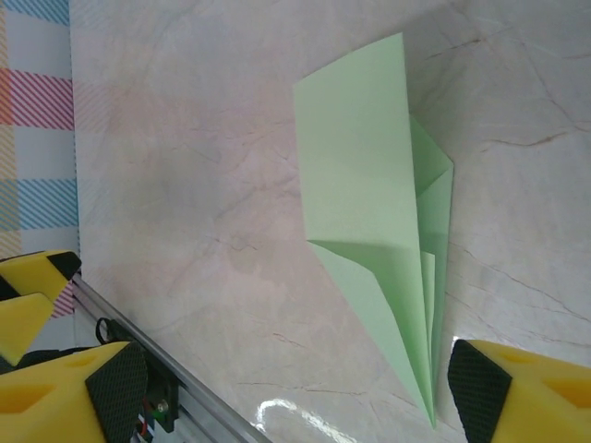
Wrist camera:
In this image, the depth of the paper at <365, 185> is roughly 190 mm.
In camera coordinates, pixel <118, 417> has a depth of 81 mm.
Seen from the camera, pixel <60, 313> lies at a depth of 676 mm.
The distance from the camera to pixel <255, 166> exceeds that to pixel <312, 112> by 54 mm.
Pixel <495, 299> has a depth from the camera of 164 mm.
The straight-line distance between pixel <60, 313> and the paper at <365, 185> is 704 mm.
